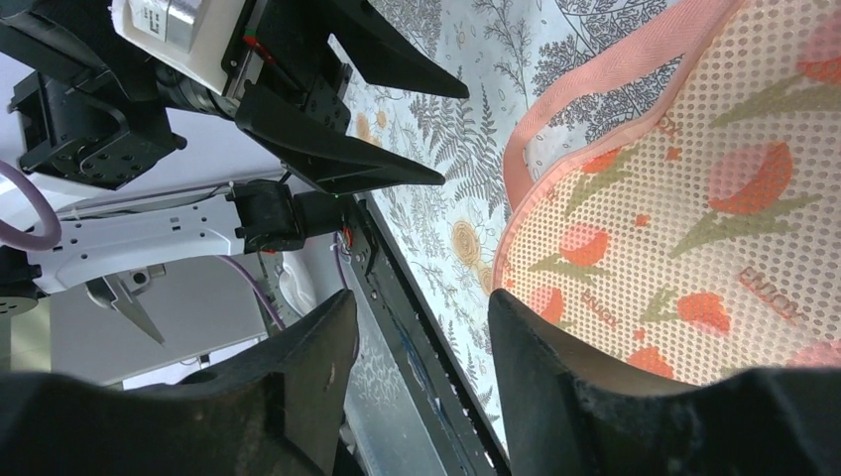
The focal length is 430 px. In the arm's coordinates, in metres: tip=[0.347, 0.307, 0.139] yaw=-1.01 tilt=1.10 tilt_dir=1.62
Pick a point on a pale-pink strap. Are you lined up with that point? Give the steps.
Pale-pink strap: at (678, 34)
Spot straight below the gripper: (613, 235)
Error right in the image ≈ -0.007 m (as if seen from straight overhead; perspective puts the point's pixel right of the landing spot)
Error up in the image ≈ 0.083 m
Image right, in the arm's axes = (cos(yaw), sin(yaw)) = (cos(-1.01), sin(-1.01)) = (0.532, -0.847)
Image up, in the arm's axes = (-sin(yaw), cos(yaw)) = (0.847, 0.532)
Move = error right × image right + error up × image up = -0.007 × (0.532, -0.847) + 0.083 × (0.847, 0.532) = (0.067, 0.050) m
New position = tip + move = (0.347, 0.307) + (0.067, 0.050) = (0.414, 0.357) m
Distance to move = √(0.067² + 0.050²) = 0.084 m
Lined up (within 0.02 m)? 0.084 ≥ 0.02, so no
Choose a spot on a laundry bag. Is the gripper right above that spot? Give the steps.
Laundry bag: at (669, 250)
Spot straight below the gripper: (613, 235)
Error right in the image ≈ 0.026 m
Error up in the image ≈ 0.002 m
Image right, in the arm's axes = (cos(yaw), sin(yaw)) = (cos(-1.01), sin(-1.01)) = (0.532, -0.847)
Image up, in the arm's axes = (-sin(yaw), cos(yaw)) = (0.847, 0.532)
Move = error right × image right + error up × image up = 0.026 × (0.532, -0.847) + 0.002 × (0.847, 0.532) = (0.016, -0.021) m
New position = tip + move = (0.347, 0.307) + (0.016, -0.021) = (0.363, 0.286) m
Distance to move = √(0.016² + (-0.021)²) = 0.026 m
Lined up (within 0.02 m)? 0.026 ≥ 0.02, so no
